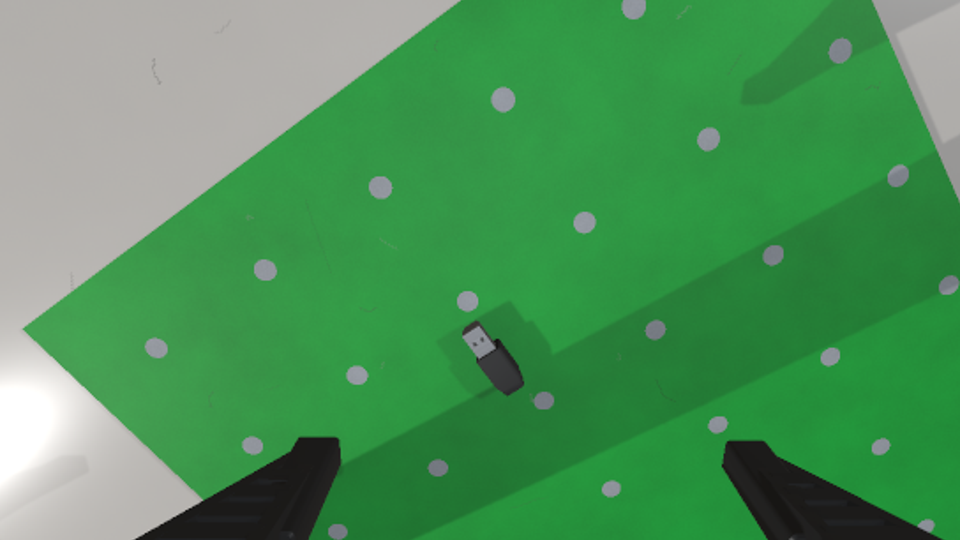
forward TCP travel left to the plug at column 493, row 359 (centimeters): 7.9
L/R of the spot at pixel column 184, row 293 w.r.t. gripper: left
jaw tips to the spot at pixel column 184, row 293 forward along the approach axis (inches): 3.3
